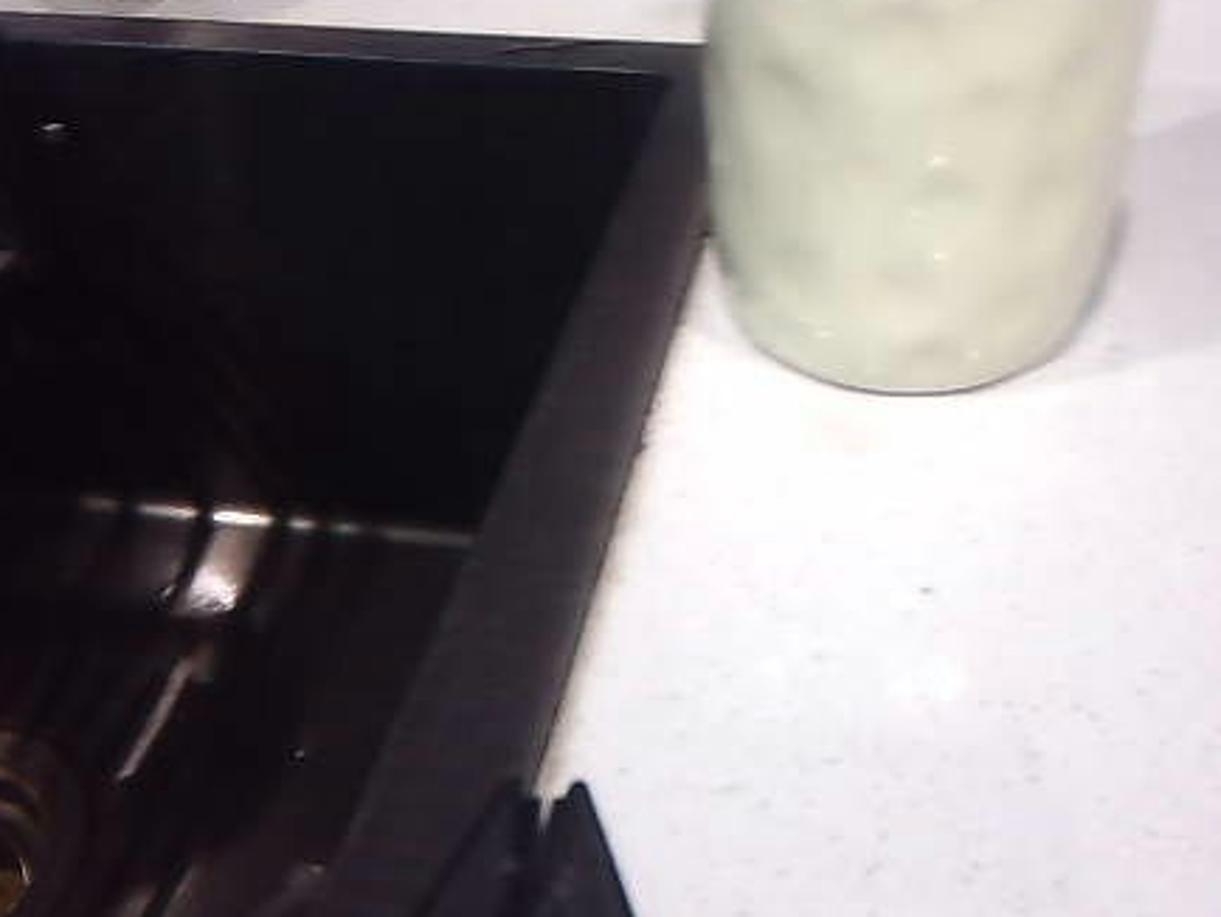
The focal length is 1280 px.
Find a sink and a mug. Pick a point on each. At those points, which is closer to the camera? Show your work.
Sink: pixel (330, 288), depth ≈ 45.4 cm
Mug: pixel (938, 113), depth ≈ 23.1 cm
Comparison: 23.1 < 45.4
Closer: mug
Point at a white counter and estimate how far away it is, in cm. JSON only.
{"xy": [1115, 625], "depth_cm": 21.8}
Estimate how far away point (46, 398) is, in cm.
46.4
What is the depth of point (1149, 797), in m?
0.193
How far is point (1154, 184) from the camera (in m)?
0.341
